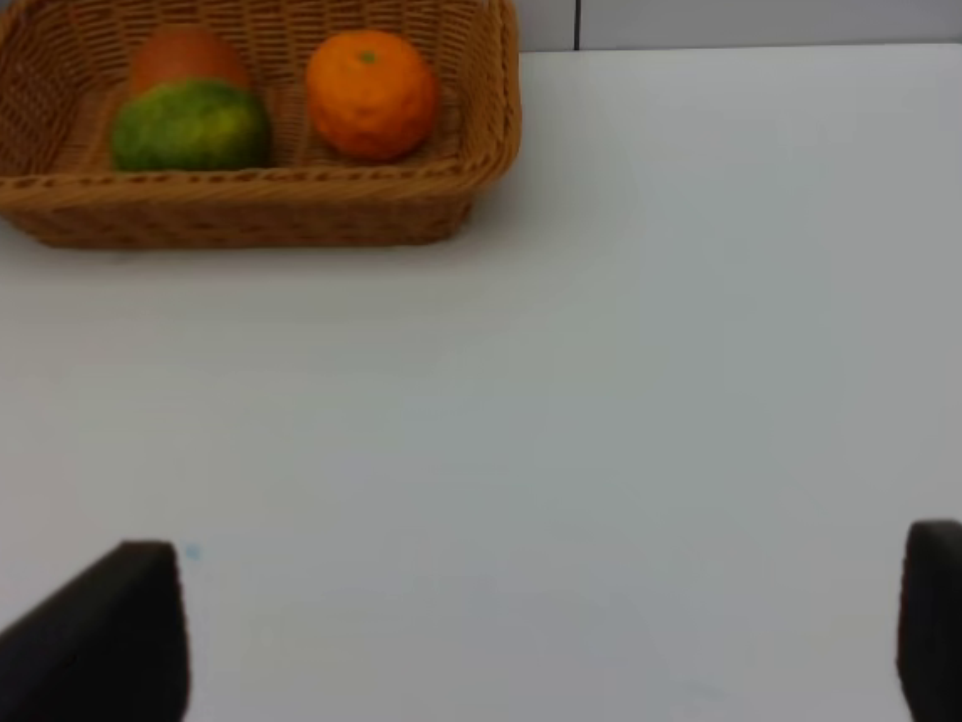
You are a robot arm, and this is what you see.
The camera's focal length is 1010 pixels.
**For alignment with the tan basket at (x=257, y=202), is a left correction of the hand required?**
yes

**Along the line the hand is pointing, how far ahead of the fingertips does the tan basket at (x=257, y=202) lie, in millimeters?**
367 millimeters

